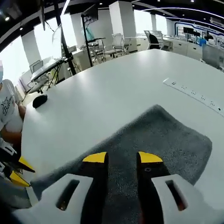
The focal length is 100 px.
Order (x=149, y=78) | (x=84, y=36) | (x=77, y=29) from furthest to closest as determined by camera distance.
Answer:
(x=77, y=29)
(x=84, y=36)
(x=149, y=78)

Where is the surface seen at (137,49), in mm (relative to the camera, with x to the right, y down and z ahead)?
(1018, -2615, 3450)

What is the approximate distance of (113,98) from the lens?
30.0 cm

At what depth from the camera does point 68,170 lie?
0.542ft

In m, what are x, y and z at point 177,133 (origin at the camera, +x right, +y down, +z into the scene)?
(0.139, 0.047, 0.173)

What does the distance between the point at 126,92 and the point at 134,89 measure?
0.03 meters

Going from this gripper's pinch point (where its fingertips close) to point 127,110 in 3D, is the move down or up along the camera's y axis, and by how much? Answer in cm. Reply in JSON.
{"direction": "up", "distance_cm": 5.7}

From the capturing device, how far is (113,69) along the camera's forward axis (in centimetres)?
47.8

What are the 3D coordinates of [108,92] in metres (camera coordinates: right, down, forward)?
(-0.014, -0.067, 0.332)

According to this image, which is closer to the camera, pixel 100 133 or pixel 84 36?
pixel 100 133

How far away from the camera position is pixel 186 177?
0.11m

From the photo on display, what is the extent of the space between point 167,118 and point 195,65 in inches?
22.21

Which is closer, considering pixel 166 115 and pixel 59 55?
pixel 166 115

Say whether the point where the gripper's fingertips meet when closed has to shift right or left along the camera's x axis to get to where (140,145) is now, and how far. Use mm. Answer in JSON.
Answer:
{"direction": "right", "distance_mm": 33}

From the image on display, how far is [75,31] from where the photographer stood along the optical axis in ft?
9.88

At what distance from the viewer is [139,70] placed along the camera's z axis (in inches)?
16.47

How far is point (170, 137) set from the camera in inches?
6.84

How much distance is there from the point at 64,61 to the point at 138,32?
4.94 metres

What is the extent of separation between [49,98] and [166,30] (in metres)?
6.96

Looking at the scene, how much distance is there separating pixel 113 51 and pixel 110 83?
2.75 metres

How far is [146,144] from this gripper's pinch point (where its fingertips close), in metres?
0.07

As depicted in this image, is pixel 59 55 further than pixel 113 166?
Yes

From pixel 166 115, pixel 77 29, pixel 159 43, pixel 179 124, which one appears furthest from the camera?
pixel 77 29

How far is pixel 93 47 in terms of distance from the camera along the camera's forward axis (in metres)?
1.83

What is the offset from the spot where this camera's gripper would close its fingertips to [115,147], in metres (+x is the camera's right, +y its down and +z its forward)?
(-0.017, 0.019, 0.059)

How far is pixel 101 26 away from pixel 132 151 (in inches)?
197.96

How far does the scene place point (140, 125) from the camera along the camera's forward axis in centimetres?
21.1
